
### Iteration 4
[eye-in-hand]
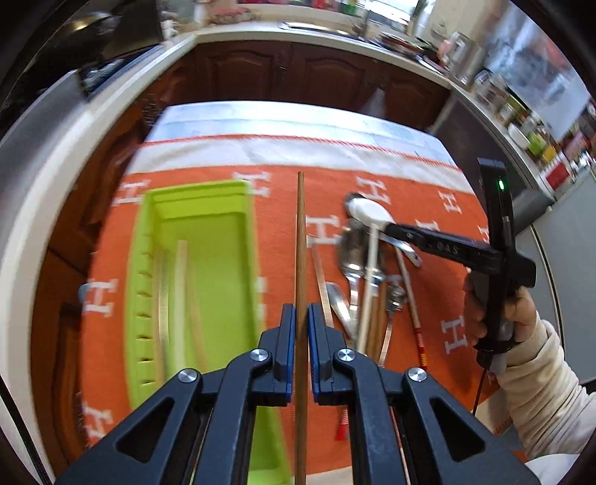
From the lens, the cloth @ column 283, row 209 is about 272 mm away.
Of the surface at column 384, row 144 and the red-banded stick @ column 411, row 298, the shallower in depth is the red-banded stick @ column 411, row 298.
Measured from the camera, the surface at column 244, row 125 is 347 mm away.

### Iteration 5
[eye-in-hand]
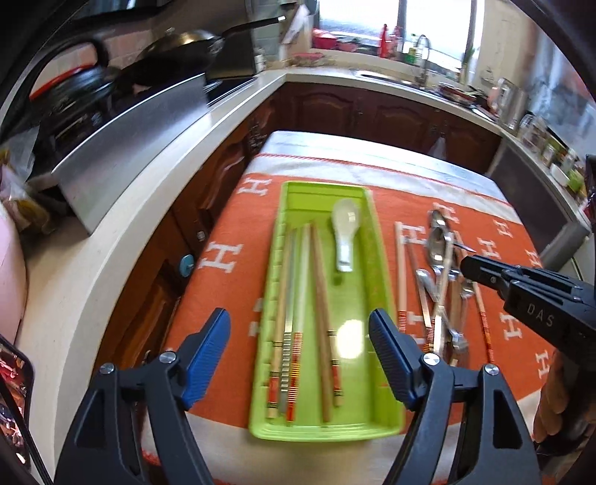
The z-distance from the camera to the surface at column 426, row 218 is 337 mm.

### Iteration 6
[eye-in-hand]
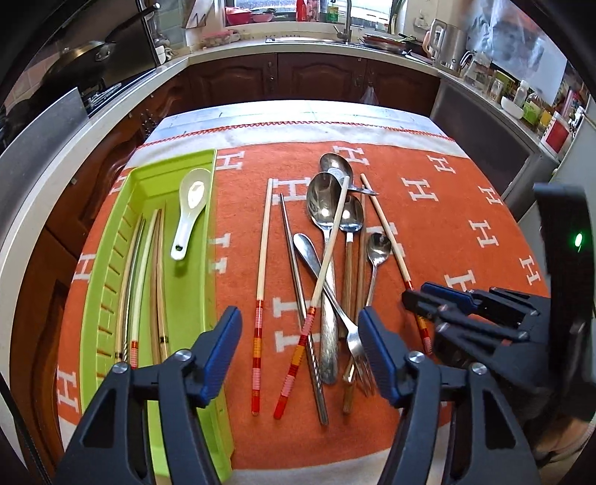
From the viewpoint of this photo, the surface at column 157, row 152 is 308 mm away.
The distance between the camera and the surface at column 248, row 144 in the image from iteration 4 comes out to 318 mm.
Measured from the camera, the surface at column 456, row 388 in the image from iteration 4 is 199 mm away.
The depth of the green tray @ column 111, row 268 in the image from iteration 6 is 167 mm.
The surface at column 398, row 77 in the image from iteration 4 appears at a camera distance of 673 mm.
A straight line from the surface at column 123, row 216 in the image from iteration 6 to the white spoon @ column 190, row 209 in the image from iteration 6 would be 82 mm long.
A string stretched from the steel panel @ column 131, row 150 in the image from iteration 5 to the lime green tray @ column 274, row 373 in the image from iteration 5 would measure 308 mm.
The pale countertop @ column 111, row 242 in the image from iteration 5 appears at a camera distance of 168 mm.
